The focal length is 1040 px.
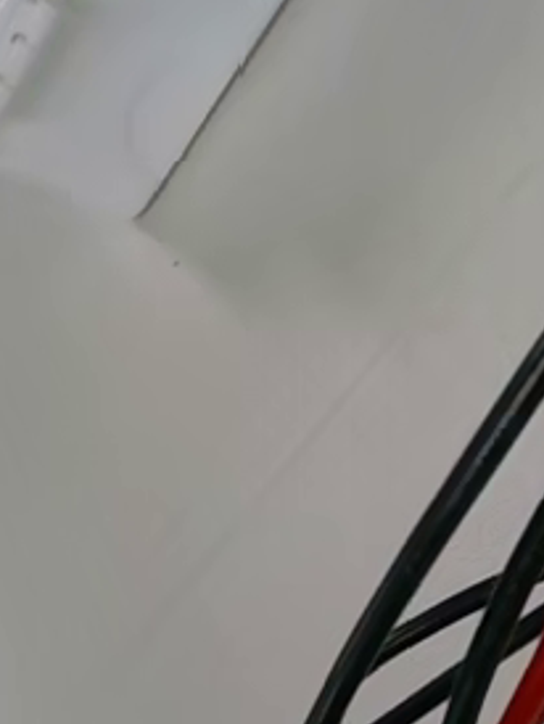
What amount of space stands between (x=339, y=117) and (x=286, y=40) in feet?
0.156

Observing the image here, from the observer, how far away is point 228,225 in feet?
1.354

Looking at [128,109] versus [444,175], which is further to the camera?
[128,109]

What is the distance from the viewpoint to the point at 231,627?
0.367m

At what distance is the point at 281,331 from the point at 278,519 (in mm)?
69

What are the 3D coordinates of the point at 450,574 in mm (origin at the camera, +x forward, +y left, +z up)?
(309, -55, -65)

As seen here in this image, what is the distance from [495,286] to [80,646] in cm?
22.6

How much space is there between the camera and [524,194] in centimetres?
32.4

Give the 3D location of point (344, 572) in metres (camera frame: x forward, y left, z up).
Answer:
(0.338, -0.024, -0.070)

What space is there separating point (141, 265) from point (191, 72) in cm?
7.9

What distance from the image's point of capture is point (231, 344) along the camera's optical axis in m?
0.398

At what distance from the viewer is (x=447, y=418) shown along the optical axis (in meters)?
0.324

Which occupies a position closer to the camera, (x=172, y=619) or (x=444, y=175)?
(x=444, y=175)

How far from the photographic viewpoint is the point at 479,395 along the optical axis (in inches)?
12.52

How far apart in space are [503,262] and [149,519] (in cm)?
17.4

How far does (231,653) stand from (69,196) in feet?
0.614

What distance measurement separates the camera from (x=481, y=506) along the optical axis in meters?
0.308

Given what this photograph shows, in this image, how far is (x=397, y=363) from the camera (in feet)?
1.125

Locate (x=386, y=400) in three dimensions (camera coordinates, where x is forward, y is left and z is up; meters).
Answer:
(0.342, -0.038, -0.013)

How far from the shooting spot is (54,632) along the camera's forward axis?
1.427 ft

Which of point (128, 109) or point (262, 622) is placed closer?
point (262, 622)
